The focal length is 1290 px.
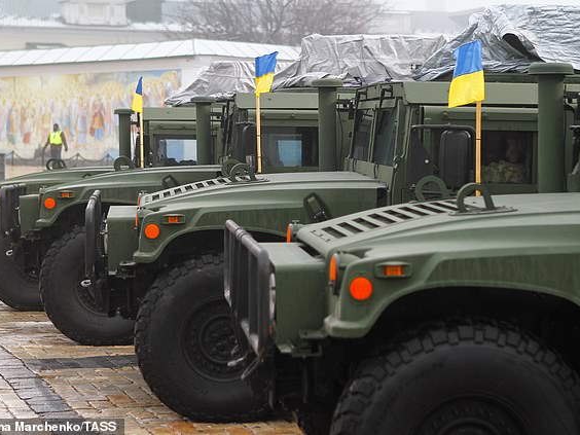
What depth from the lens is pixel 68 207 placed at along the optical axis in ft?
32.6

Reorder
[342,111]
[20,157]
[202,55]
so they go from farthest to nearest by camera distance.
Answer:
[20,157], [202,55], [342,111]

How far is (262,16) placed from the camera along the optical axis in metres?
57.1

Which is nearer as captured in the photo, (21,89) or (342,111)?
(342,111)

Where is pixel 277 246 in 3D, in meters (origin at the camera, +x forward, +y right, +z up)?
(5.16, -0.05, -0.12)

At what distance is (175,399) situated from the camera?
676 cm

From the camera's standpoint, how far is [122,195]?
31.8 feet

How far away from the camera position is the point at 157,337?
22.0ft

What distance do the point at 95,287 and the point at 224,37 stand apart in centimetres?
5041

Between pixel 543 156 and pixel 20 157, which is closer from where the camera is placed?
pixel 543 156

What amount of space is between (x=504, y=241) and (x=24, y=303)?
800 centimetres

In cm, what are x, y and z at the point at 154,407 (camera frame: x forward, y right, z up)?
(719, -76, -106)

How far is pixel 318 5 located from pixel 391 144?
168 ft

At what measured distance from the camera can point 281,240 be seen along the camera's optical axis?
705 cm

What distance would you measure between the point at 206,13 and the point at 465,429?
55.6 m

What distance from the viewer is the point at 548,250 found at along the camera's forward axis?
14.1 ft

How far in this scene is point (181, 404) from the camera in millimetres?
6769

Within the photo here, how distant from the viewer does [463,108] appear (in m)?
7.23

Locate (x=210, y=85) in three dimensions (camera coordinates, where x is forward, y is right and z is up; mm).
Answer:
(19437, -1204, 1988)

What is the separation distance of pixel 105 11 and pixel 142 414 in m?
67.8

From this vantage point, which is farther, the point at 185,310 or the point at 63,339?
the point at 63,339

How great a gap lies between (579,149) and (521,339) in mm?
1947

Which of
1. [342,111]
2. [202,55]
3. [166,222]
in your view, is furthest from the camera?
[202,55]
